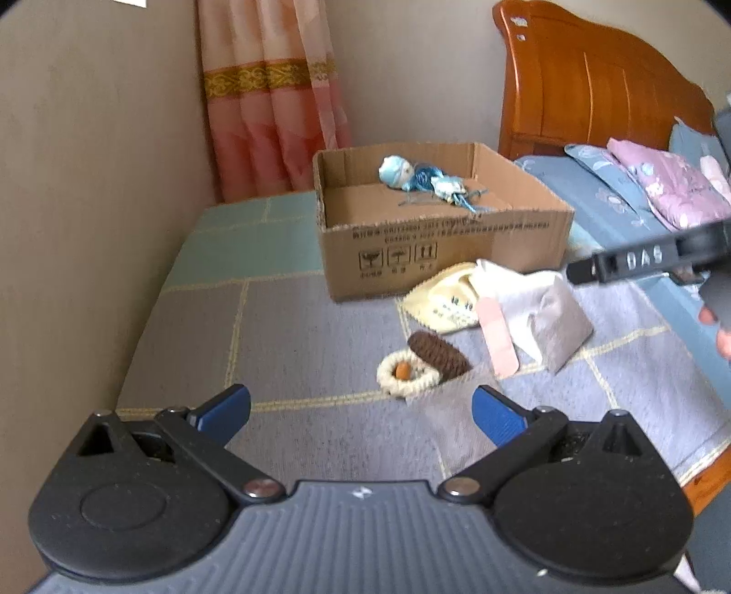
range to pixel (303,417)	9 in.
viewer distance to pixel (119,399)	9 in.
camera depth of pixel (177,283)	14 in.
